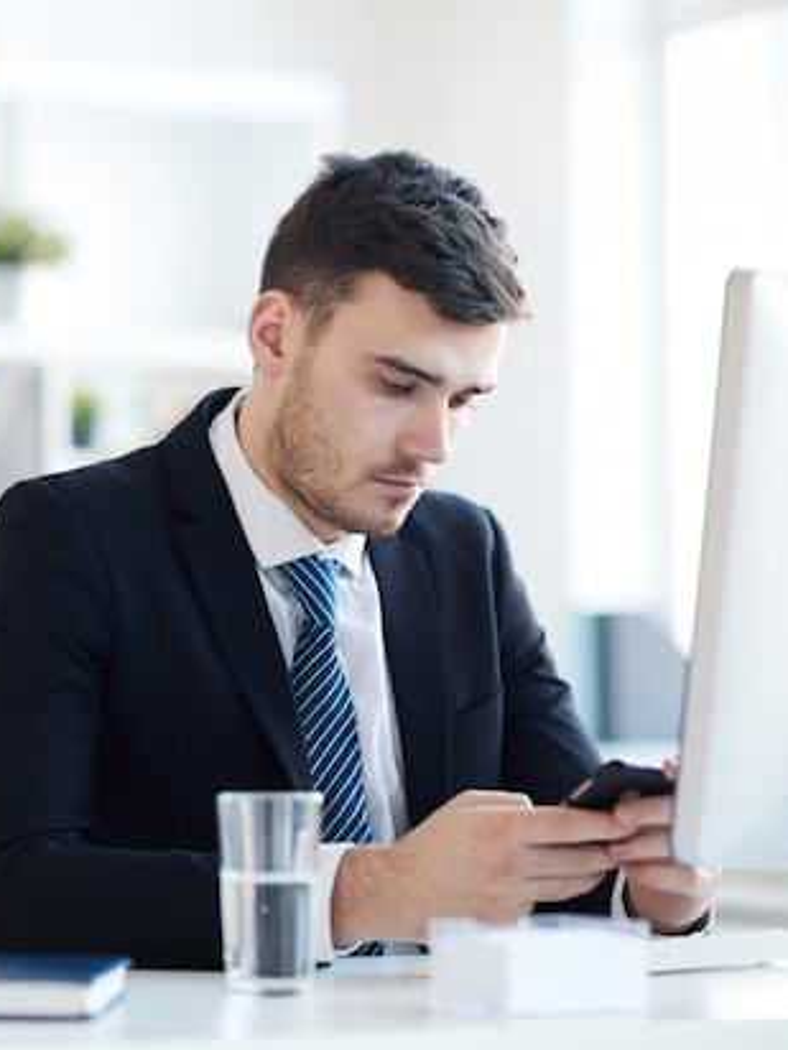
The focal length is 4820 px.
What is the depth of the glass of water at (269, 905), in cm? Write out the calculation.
Endpoints: (269, 792), (269, 993)
Physical size ≈ 14.7 cm
Size in the image = 993 - 792 = 201 px
Depth = focal length × physical size / size in the image = 4820 × 14.7 / 201 = 352.5 cm
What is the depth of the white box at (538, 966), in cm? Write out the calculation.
Endpoints: (429, 970), (650, 965)
Physical size ≈ 15.9 cm
Size in the image = √((650 - 429)² + (970 - 965)²) = 221 px
Depth = focal length × physical size / size in the image = 4820 × 15.9 / 221 = 346.8 cm
